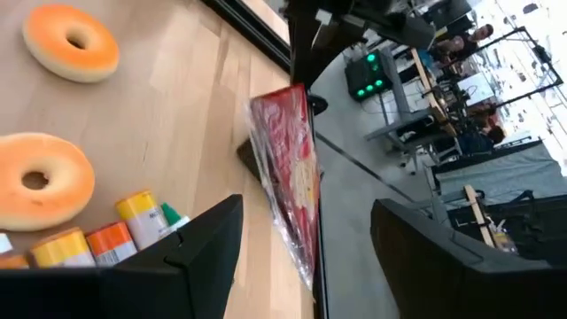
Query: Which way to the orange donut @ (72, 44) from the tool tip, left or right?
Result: left
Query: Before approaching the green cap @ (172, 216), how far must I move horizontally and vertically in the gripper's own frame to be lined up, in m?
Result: left 0.129 and down 0.113
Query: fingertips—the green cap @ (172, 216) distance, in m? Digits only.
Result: 0.242
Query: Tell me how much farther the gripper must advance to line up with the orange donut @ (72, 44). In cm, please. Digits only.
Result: 22.6
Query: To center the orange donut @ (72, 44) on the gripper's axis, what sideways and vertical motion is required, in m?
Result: left 0.231 and up 0.061
